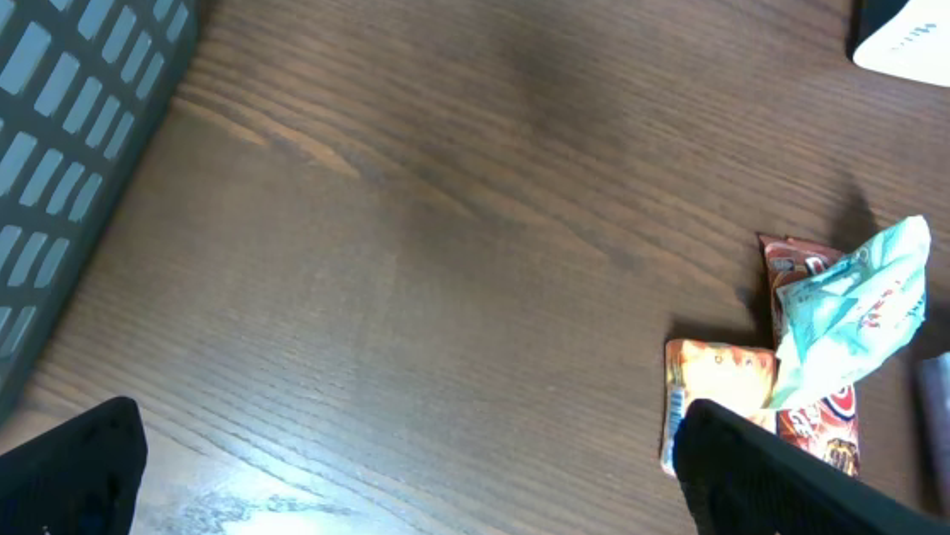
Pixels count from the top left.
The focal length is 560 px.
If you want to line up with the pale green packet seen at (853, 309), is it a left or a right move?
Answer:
right
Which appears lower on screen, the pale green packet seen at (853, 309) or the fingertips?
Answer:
the fingertips
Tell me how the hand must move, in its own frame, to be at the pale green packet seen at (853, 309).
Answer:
9.2 inches to the right; 3.5 inches down; 6.7 inches forward
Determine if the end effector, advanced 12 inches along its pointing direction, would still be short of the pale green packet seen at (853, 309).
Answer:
no
